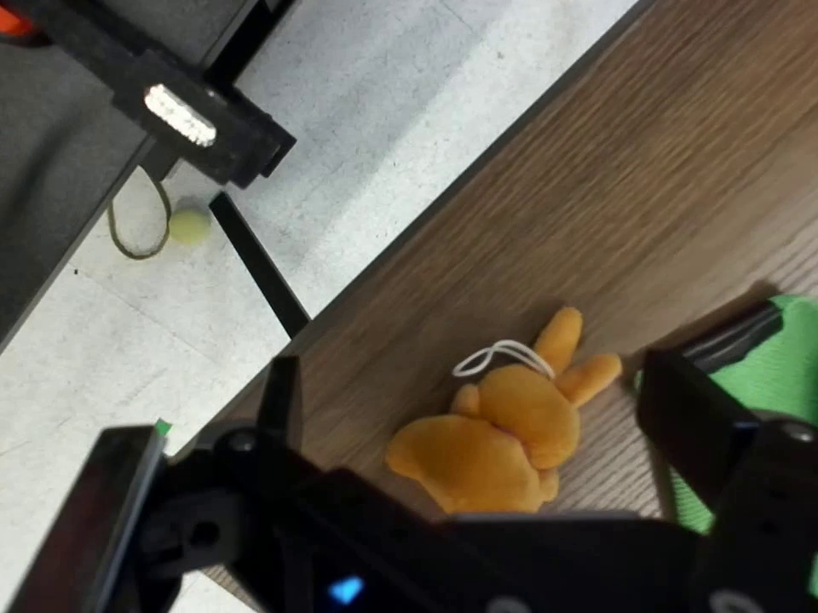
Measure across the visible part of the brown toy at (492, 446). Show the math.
Real span ~ 7.2 cm
Opposite edges: (440, 505), (571, 359)
Span in pixels = sqrt((571 - 440)**2 + (505 - 359)**2) = 196 px
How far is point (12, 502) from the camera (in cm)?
103.8
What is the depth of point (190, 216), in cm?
89.1
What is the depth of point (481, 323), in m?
0.229
